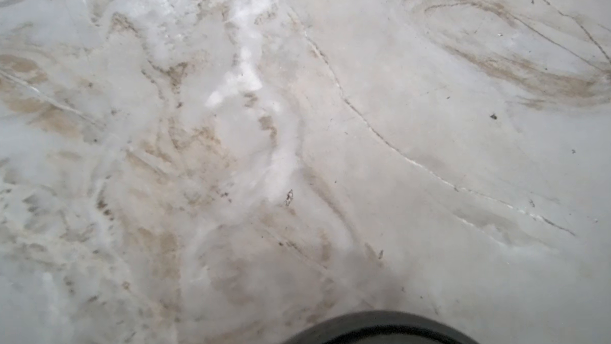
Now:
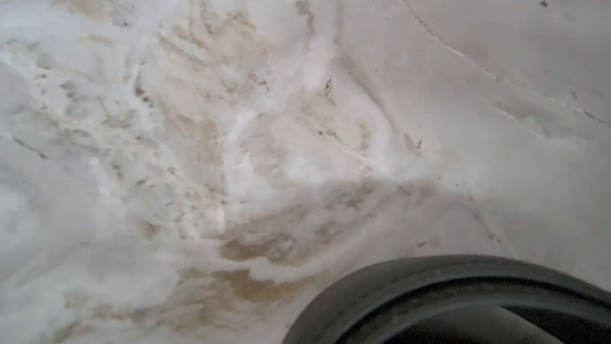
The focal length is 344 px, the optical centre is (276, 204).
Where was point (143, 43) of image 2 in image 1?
[111, 158]
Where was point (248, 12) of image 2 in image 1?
[214, 128]
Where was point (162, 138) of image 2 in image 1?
[120, 251]
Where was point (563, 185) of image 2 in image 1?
[531, 295]
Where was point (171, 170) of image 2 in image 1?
[125, 285]
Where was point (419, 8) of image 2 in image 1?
[376, 122]
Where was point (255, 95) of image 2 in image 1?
[216, 207]
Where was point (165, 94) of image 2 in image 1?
[127, 207]
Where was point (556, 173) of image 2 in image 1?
[522, 282]
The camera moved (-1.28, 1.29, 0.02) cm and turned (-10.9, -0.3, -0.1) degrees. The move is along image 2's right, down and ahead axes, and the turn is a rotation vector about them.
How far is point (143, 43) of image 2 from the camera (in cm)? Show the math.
In image 1: (111, 158)
Lens distortion: small, but non-square pixels can throw off triangulation
Estimated depth ~ 11.6 cm
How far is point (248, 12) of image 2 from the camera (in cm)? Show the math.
In image 1: (214, 128)
Lens distortion: small, but non-square pixels can throw off triangulation
Estimated depth ~ 12.2 cm
